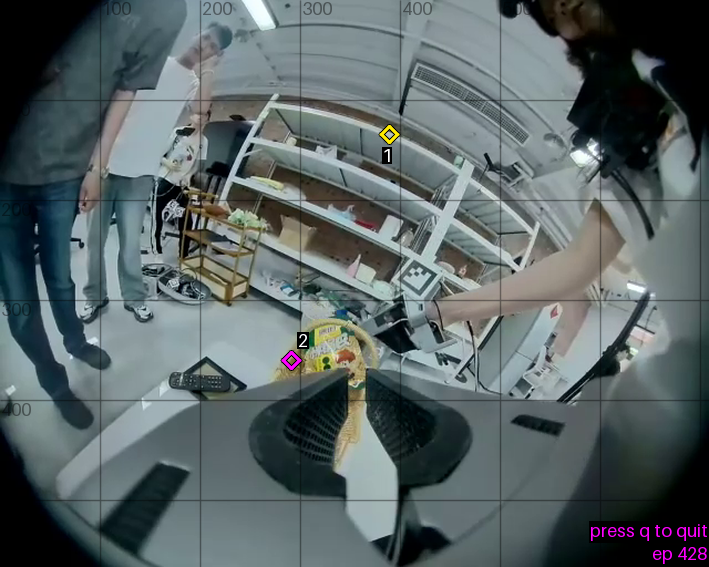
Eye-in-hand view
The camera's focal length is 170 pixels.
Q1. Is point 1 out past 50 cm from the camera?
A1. yes

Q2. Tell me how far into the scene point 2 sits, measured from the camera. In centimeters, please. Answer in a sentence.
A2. The estimated depth of point 2 from the camera is 29 cm.

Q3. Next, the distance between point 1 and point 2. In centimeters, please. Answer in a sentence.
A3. Going straight from point 1 to point 2 covers 164 cm.

